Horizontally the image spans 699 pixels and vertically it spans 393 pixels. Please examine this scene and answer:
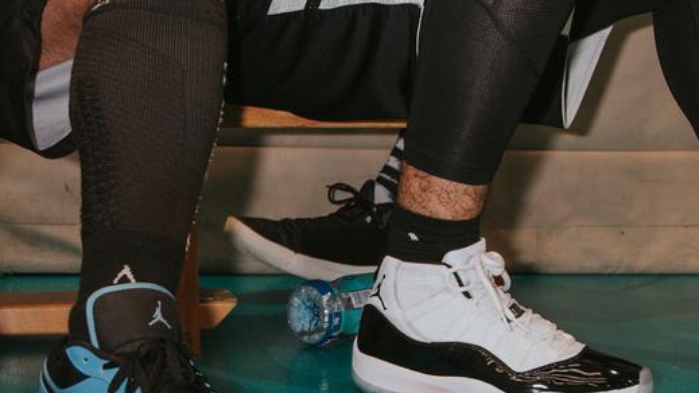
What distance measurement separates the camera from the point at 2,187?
270cm

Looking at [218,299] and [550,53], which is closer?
[550,53]

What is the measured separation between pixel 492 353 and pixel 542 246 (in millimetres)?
1442

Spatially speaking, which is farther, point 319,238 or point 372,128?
point 372,128

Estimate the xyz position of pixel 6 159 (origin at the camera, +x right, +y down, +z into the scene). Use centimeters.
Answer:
(-89, -10, 270)

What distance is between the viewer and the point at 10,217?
107 inches

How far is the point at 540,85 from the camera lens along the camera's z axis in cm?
175

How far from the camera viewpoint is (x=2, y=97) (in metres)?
1.45

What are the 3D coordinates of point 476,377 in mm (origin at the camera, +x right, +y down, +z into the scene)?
(172, 249, 1509)

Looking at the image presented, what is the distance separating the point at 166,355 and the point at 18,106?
1.56 feet

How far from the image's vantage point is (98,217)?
1203 mm

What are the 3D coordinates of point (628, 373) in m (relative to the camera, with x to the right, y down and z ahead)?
(0.37, 0.24, 1.51)

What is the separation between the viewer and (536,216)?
291 centimetres

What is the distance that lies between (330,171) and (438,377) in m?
1.33

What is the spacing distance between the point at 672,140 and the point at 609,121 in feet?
0.62

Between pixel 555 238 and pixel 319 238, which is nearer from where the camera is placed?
pixel 319 238

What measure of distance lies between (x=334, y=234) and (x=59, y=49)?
2.93 feet

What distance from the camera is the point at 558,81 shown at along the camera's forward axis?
5.72 feet

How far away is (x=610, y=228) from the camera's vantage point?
295 cm

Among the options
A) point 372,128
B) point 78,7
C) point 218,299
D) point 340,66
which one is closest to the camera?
point 78,7

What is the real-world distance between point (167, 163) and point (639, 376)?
73cm

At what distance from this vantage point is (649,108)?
9.67 feet

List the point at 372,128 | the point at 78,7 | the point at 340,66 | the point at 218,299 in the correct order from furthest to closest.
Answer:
the point at 372,128 → the point at 218,299 → the point at 340,66 → the point at 78,7
